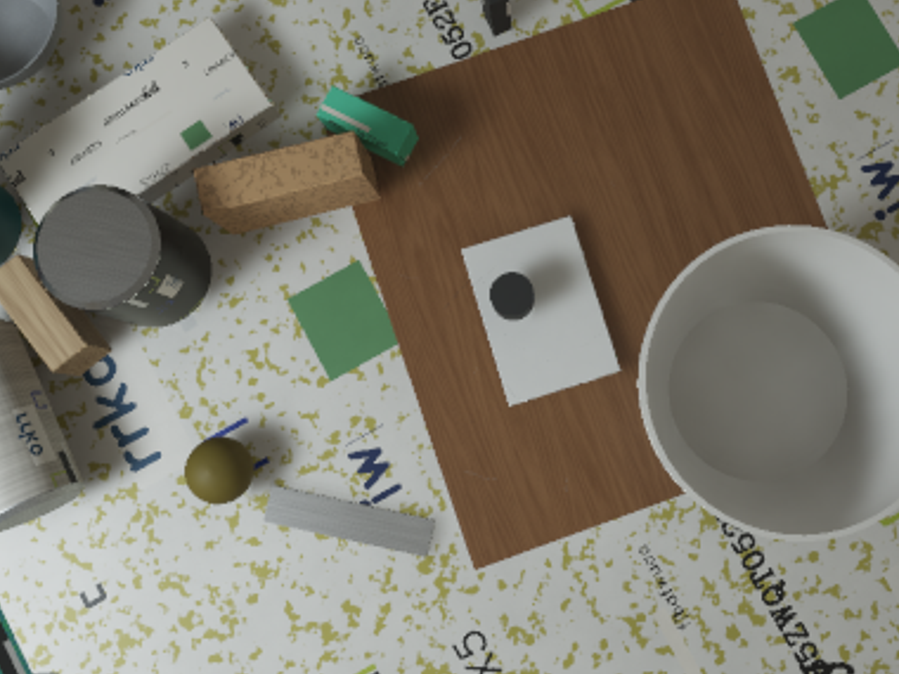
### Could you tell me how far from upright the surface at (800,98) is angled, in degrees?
90°.

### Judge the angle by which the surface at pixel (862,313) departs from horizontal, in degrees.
76°.

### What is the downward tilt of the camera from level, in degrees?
83°.

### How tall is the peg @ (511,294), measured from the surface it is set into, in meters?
0.027 meters.

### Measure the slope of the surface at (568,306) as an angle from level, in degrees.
0°.

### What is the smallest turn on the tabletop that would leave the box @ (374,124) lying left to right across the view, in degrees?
27°.

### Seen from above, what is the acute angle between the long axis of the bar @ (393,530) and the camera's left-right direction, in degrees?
13°.

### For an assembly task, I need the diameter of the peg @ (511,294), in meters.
0.028 meters.

